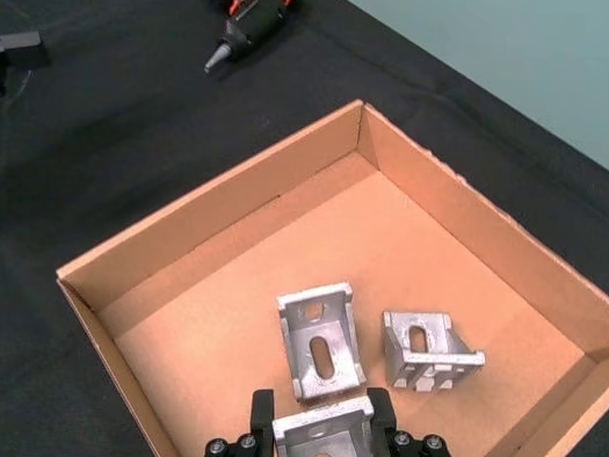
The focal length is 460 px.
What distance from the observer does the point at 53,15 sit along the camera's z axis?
1.294 ft

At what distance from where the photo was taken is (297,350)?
229 mm

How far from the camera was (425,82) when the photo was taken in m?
0.352

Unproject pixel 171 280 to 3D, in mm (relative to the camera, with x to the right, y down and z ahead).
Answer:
(-76, 29, 256)

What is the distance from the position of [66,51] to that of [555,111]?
57.0 cm

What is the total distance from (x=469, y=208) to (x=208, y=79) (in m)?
0.218

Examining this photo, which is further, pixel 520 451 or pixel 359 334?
pixel 359 334

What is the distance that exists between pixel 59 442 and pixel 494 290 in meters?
0.238

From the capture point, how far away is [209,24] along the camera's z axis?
0.391m

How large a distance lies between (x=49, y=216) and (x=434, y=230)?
239 millimetres

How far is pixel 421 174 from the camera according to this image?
274 millimetres

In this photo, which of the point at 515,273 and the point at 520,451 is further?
the point at 515,273

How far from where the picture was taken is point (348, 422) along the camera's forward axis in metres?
0.151

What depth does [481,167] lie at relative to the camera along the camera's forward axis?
30.8 cm

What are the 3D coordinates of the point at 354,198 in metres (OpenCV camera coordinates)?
(0.031, -0.018, 0.292)

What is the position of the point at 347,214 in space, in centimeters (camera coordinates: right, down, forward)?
(2.6, -0.9, 28.5)

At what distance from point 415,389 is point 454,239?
0.318 ft

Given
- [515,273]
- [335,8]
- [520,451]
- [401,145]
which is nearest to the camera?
[520,451]

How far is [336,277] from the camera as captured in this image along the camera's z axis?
0.855ft

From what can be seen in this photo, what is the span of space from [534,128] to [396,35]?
0.452 feet

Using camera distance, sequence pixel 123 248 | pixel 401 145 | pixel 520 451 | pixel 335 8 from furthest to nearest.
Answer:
pixel 335 8 → pixel 401 145 → pixel 123 248 → pixel 520 451

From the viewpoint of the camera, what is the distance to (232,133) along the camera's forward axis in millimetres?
323

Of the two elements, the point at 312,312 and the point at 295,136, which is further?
the point at 295,136
